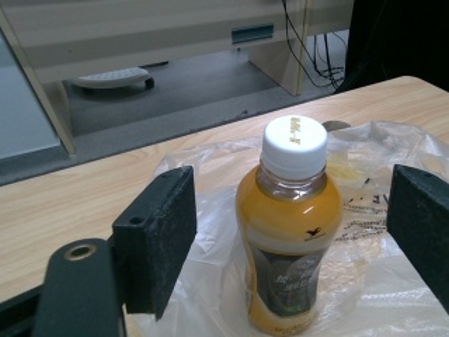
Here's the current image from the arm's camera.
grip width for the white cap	0.03 metres
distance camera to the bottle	0.15 metres
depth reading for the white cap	0.14 metres
